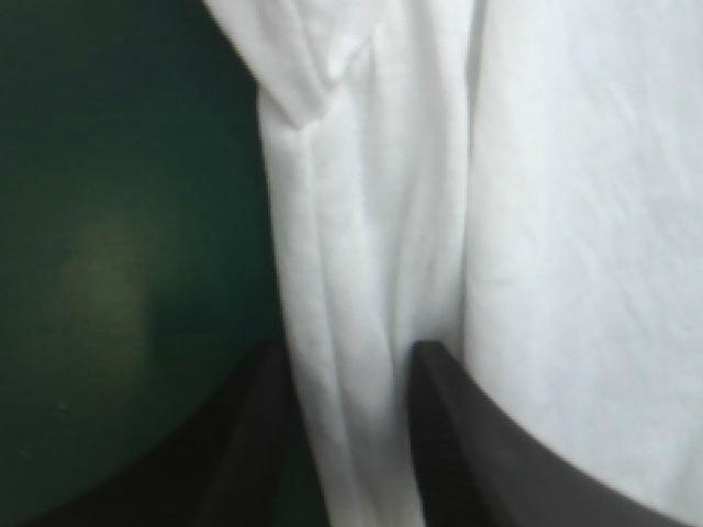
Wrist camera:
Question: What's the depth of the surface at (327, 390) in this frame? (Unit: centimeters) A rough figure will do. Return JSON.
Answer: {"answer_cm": 11}

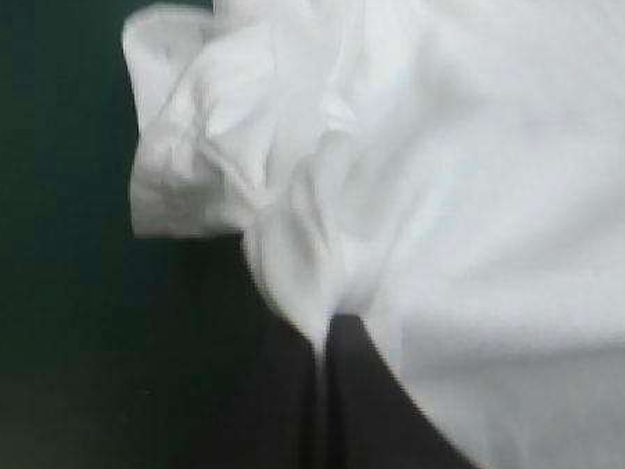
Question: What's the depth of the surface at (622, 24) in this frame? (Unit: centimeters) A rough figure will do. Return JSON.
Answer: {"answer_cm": 30}

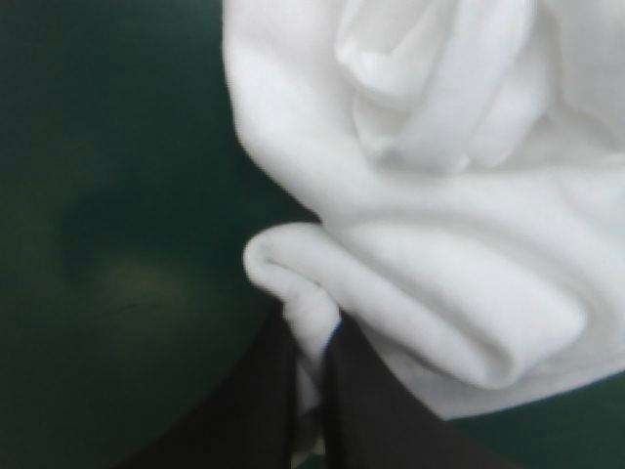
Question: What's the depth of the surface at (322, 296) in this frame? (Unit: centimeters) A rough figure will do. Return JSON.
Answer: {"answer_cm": 10}

